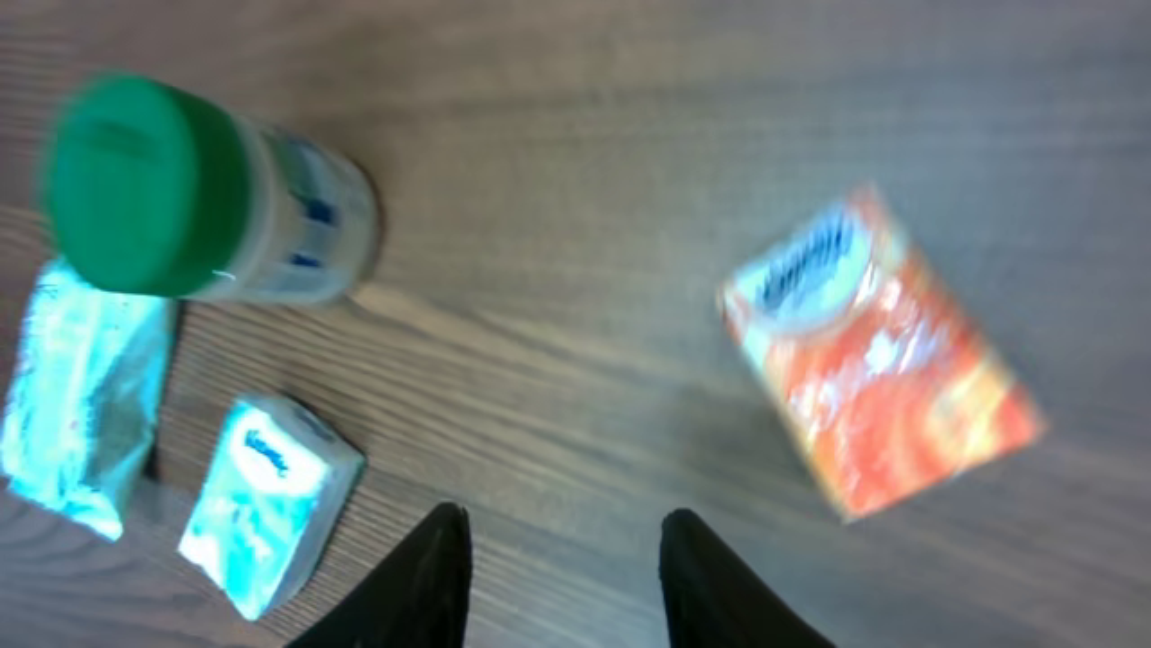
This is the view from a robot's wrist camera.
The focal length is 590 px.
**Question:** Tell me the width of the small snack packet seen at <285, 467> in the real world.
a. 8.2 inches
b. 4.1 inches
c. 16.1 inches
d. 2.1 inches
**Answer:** d. 2.1 inches

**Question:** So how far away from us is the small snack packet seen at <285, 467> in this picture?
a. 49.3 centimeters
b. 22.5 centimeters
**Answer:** b. 22.5 centimeters

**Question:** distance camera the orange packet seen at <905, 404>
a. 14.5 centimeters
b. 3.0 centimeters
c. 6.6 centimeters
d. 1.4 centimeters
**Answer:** a. 14.5 centimeters

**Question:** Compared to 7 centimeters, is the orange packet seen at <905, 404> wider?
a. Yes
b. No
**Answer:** b. No

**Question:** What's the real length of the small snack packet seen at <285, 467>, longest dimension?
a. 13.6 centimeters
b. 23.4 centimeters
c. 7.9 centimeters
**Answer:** c. 7.9 centimeters

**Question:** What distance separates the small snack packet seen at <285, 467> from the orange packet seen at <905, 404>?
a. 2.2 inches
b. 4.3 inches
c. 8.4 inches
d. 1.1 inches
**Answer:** c. 8.4 inches

